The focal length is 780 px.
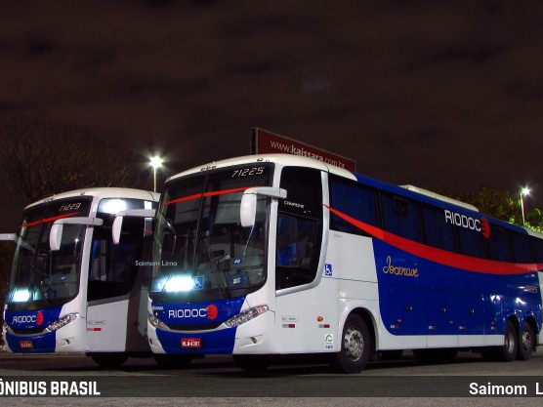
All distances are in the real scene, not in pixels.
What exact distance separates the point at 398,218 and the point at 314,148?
8.57 metres

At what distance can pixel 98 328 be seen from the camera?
15.1 meters

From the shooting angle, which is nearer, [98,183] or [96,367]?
[96,367]

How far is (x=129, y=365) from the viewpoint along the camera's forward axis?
18611 millimetres

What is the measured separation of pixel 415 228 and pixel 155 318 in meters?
6.30

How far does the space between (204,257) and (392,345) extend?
14.7 feet

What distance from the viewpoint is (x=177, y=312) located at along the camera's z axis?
499 inches

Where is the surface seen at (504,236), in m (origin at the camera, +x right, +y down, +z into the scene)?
(6.32, 0.90, 21.18)

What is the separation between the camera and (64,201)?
1586 centimetres

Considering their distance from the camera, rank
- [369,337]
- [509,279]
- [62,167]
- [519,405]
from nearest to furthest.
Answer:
[519,405]
[369,337]
[509,279]
[62,167]

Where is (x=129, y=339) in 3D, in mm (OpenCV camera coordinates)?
(-2885, 2756, 15780)

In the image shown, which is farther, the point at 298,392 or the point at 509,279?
the point at 509,279

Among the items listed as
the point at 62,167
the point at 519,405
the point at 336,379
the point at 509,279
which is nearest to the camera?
the point at 519,405

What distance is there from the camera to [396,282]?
50.7 ft

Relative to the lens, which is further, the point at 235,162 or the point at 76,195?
the point at 76,195

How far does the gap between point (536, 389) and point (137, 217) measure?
8609 millimetres

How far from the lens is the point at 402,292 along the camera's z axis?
51.2 feet

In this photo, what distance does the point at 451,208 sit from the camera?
60.9ft

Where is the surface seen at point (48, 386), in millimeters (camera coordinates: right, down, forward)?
(-3104, 2540, 10801)

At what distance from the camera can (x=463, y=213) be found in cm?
1918

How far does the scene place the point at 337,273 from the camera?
529 inches

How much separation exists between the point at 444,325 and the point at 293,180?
20.6 ft

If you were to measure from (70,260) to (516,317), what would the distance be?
1226 centimetres
